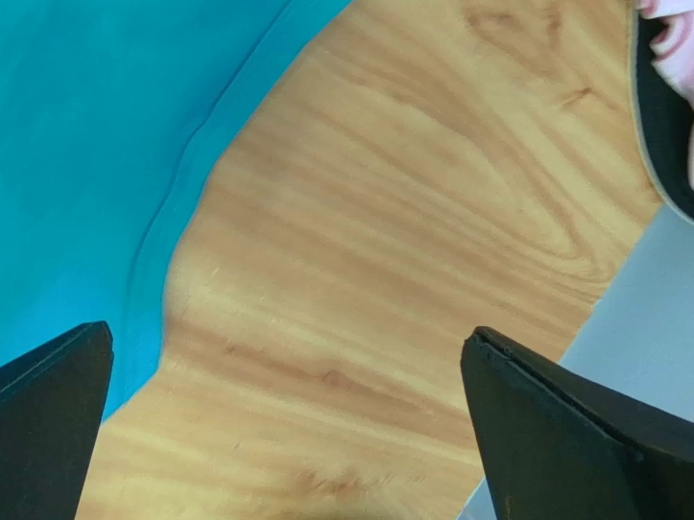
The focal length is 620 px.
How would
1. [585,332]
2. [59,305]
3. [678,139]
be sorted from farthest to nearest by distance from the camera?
1. [585,332]
2. [678,139]
3. [59,305]

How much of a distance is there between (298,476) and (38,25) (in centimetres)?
22.6

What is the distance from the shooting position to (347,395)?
0.296 meters

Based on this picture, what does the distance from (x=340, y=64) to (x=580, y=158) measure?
14.6cm

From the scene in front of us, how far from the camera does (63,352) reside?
11.7 centimetres

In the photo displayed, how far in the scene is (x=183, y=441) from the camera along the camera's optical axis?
0.846 feet

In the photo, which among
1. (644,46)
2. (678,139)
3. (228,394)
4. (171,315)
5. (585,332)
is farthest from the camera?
(585,332)

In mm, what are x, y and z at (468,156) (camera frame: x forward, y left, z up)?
(279, -53, 45)

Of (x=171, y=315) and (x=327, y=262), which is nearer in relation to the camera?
(x=171, y=315)

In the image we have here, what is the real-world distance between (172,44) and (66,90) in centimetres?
3.7

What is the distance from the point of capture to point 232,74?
210 mm

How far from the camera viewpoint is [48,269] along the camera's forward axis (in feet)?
0.661

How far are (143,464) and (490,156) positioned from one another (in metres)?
0.202

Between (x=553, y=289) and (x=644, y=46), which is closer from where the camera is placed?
(x=644, y=46)

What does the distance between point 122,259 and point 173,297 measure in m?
0.026

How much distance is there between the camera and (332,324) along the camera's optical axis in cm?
27.5

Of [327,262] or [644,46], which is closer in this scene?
[327,262]

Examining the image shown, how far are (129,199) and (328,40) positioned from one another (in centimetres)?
9.1

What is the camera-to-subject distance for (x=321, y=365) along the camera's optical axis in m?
0.281

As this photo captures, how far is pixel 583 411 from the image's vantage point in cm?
9.3

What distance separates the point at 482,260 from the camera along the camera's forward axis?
30.8cm

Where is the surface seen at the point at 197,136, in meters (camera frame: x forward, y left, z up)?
(0.212, 0.052, 0.043)

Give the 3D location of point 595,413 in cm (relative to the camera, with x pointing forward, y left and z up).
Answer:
(9.2, -3.5, -2.2)
